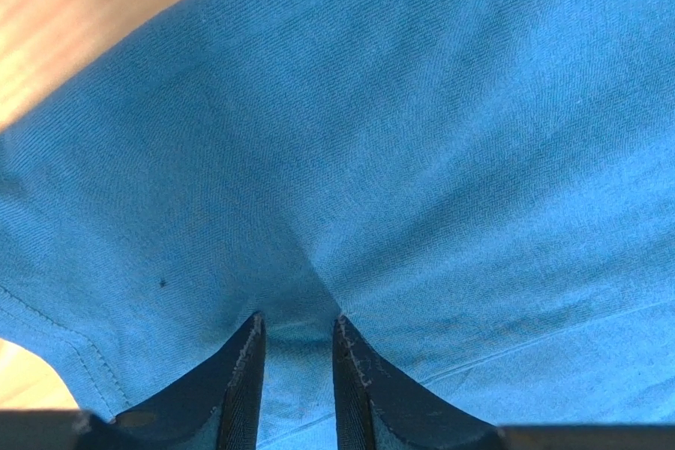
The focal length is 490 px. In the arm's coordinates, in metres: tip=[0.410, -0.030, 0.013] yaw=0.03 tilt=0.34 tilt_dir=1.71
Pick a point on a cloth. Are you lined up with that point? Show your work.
Cloth: pixel (461, 166)
Spot straight below the gripper: (297, 323)
Offset right in the picture: about 0.042 m
Offset up in the picture: about 0.051 m
Picture right, in the arm's axes = (cos(yaw), sin(yaw)) = (cos(0.03), sin(0.03)) = (1.000, 0.030)
Picture up, in the arm's axes = (-sin(yaw), cos(yaw)) = (-0.030, 1.000)
Move = offset right * picture right + offset up * picture up = 0.042 * (1.000, 0.030) + 0.051 * (-0.030, 1.000) = (0.040, 0.052) m
Target = tip + move = (0.410, -0.030) + (0.040, 0.052) = (0.450, 0.022) m
Distance to move = sqrt(0.040^2 + 0.052^2) = 0.066 m
Lined up (within 0.02 m)? 0.066 >= 0.02, so no
